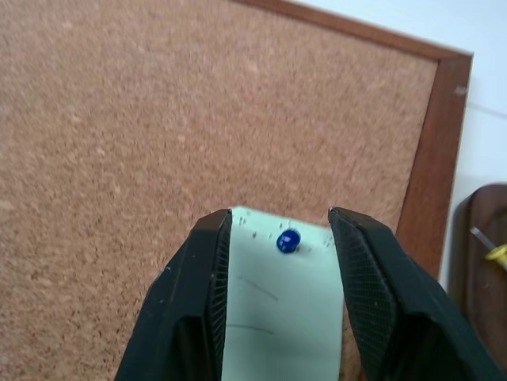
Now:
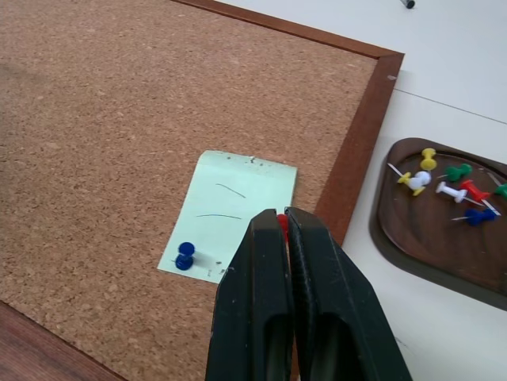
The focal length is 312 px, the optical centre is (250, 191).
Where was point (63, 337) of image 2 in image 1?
out of view
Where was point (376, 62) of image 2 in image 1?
[436, 66]
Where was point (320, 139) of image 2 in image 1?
[374, 188]
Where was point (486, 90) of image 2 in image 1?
out of view
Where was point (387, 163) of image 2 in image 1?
[469, 226]
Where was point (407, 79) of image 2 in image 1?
[474, 87]
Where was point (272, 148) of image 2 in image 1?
[309, 204]
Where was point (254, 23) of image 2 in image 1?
[276, 12]
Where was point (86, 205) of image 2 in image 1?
[48, 308]
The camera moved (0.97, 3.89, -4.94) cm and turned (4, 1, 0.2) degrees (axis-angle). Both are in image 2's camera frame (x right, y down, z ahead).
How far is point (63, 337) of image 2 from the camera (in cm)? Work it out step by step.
Same point in image 1: out of view, so can't triangulate
Estimated depth ≈ 11.2 cm
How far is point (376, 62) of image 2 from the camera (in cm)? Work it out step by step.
Same point in image 1: (436, 66)
Lens distortion: small
With the camera's turn undone = (436, 66) rotated by (-4, -1, -0.2) degrees = (424, 91)
Disparity in x = 424 − 376 = 48 px
Pixels from centre = 424 − 250 = 174 px
Depth = (focal length × move right − pixels from centre × move ahead) ÷ disparity = (312 × 0.97 − 174 × (-4.94)) ÷ 48 = (302.64 − (-859.56)) ÷ 48 = 1162.2 ÷ 48 = 24.2 cm
